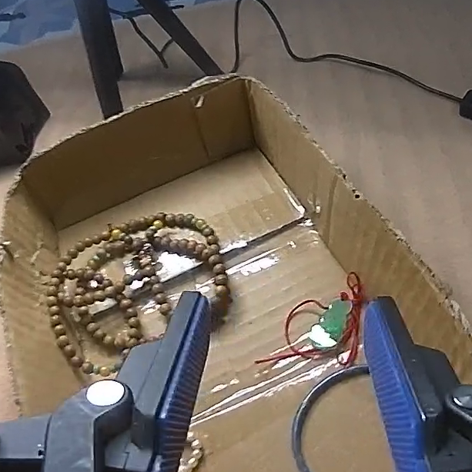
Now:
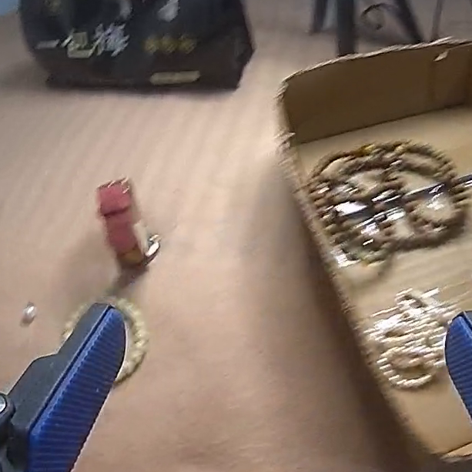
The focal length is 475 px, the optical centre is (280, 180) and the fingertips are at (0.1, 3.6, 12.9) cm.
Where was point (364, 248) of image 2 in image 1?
[109, 355]
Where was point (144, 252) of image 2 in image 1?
out of view
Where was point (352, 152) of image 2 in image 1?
[104, 236]
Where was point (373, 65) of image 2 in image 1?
[118, 130]
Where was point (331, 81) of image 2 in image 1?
[73, 157]
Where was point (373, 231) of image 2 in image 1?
[119, 333]
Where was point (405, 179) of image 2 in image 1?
[159, 262]
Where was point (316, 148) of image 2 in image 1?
[76, 232]
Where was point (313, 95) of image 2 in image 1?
[59, 176]
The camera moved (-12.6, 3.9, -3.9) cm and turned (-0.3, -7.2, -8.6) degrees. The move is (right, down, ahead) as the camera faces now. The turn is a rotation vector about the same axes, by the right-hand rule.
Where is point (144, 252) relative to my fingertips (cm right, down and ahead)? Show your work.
Same point in image 1: out of view, so can't triangulate
Depth ≈ 29.8 cm
Right of the camera ≈ -8.9 cm
Down from the camera ≈ 4.7 cm
Offset = (right, down, depth) - fingertips = (-8.9, 4.7, 29.8) - (0.1, 3.6, 12.9) = (-9.0, 1.1, 16.9) cm
Is that point where the fingertips would close? no
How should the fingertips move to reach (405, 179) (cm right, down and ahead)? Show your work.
Same point in image 1: (159, 262)
Lens distortion: small
Without the rotation = (159, 262) rotated by (0.3, 7.2, 8.6) degrees = (210, 243)
Shift in x = 210 - 405 = -195 px
Pixels from centre = 210 - 280 = -70 px
Depth = (focal length * move right - pixels from centre * move ahead) / shift = (475 * (-12.6) - (-70) * (-3.9)) / (-195) = (-5985 - 273) / (-195) = -6258 / (-195) = 32.1 cm
Right of the camera ≈ 8.7 cm
Down from the camera ≈ -0.1 cm
Offset = (right, down, depth) - fingertips = (8.7, -0.1, 32.1) - (0.1, 3.6, 12.9) = (8.6, -3.7, 19.2) cm
Is that point where the fingertips would close? no
